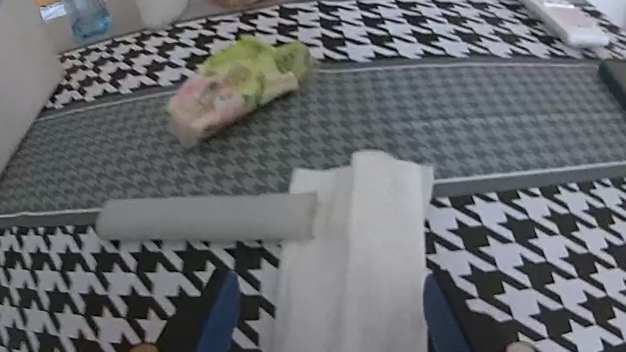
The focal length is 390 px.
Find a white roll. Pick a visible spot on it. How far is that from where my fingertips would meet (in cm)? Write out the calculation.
Where the fingertips would meet: pixel (333, 284), depth ≈ 12.9 cm
White roll: pixel (210, 218), depth ≈ 16.4 cm
Ahead = object depth − fingertip depth = 16.4 − 12.9 = 3.5 cm
Right of the fingertips ≈ -5.4 cm
Down from the fingertips ≈ -1.8 cm
Total distance = √(ahead² + right² + down²) = √(3.5² + (-5.4)² + (-1.8)²) = 6.7 cm
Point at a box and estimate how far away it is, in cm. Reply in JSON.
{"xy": [6, 75], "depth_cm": 21.4}
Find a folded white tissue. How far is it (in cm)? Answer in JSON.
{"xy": [362, 291], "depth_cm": 13.6}
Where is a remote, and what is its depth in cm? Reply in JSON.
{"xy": [543, 2], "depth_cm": 28.5}
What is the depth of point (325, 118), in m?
0.216
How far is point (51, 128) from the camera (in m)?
0.243
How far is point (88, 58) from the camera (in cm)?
31.8
